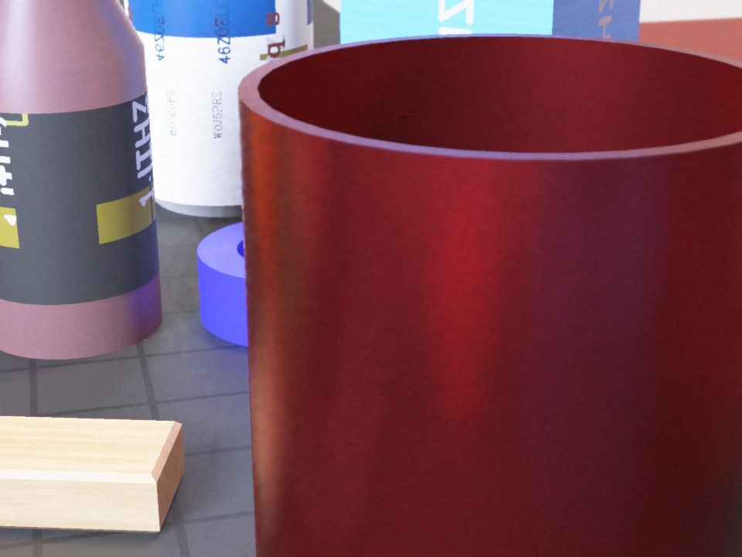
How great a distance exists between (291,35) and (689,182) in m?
0.268

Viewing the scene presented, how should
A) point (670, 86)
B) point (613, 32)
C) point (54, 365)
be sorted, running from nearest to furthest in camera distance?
point (670, 86), point (54, 365), point (613, 32)

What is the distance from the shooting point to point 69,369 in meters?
0.319

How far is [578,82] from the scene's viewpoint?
23.7 centimetres

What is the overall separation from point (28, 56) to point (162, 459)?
10.6cm

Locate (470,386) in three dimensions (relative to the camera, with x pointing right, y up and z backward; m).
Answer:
(0.013, -0.015, -0.172)

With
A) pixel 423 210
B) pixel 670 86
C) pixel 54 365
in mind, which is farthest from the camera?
pixel 54 365

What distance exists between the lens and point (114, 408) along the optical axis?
0.981 ft

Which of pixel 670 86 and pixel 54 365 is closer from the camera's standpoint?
pixel 670 86

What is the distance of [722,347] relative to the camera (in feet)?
0.585

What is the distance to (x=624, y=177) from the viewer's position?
0.528 ft

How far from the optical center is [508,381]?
0.558ft

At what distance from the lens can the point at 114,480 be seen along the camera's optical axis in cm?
24.4

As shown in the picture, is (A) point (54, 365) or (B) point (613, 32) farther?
(B) point (613, 32)

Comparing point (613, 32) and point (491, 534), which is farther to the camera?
point (613, 32)

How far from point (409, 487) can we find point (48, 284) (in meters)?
0.164

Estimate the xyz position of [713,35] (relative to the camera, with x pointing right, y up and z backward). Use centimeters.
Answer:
(128.1, 90.8, -477.3)

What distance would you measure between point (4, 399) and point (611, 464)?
0.175m

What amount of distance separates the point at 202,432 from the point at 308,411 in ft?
0.346

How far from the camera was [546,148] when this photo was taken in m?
0.243

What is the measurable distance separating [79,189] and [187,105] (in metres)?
0.108

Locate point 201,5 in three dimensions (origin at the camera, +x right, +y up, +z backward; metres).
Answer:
(-0.053, 0.085, -0.399)

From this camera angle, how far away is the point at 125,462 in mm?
248
